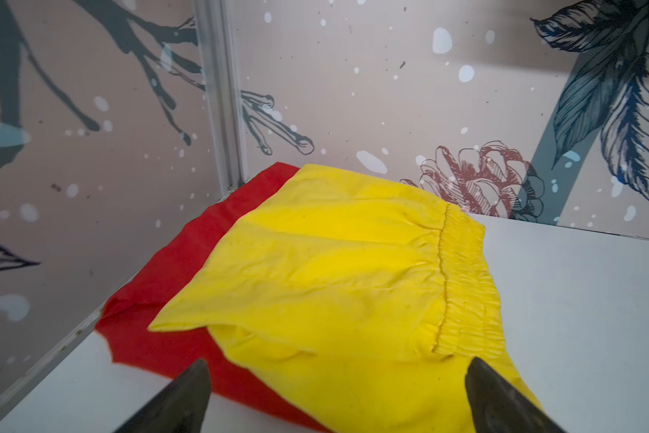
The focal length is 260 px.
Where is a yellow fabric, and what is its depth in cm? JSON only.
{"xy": [341, 295], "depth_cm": 18.8}
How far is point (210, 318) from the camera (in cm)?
16.6
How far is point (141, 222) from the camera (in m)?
0.339
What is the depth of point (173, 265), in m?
0.246
